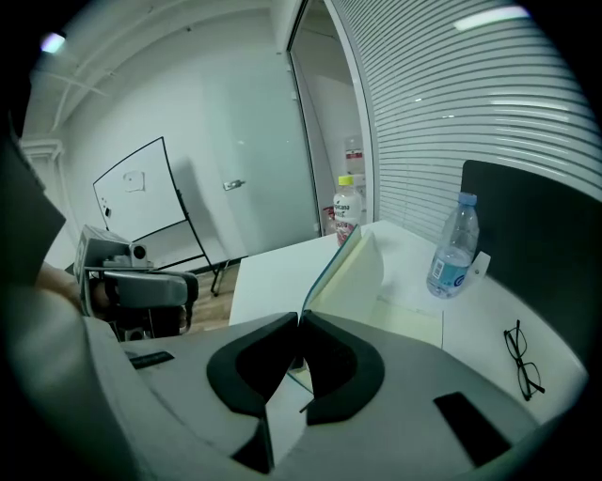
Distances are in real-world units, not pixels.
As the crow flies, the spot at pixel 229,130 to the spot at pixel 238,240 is 125 cm.
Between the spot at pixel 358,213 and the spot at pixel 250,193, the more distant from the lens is the spot at pixel 250,193.
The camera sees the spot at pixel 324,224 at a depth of 170 cm.
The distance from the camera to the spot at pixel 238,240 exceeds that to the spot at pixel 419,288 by 150 cm.
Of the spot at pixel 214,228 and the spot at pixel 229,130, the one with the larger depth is the spot at pixel 214,228.
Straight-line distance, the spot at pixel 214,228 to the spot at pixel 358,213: 178 cm.
